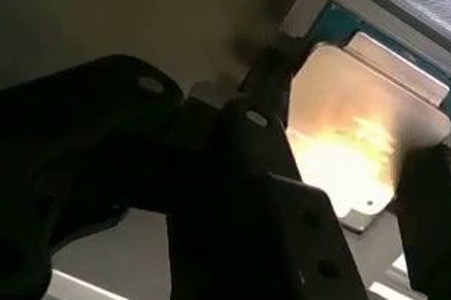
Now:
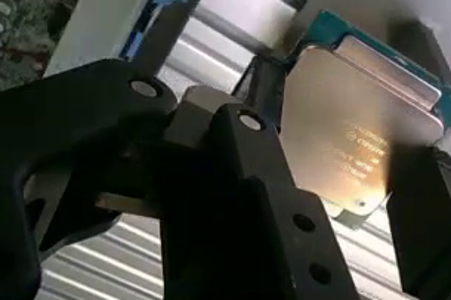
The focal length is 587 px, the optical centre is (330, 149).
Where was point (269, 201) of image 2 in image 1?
on the gripper
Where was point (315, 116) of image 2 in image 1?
moved
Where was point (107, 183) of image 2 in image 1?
on the gripper
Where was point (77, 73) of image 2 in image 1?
on the gripper
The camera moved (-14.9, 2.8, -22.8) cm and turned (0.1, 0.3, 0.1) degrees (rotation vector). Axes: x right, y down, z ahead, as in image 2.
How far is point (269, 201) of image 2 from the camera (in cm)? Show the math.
Same point in image 1: it moves with the camera, so can't triangulate
Estimated depth ≈ 8.6 cm
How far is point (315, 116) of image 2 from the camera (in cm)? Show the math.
Same point in image 1: it moved, so can't triangulate
Estimated depth ≈ 14.3 cm
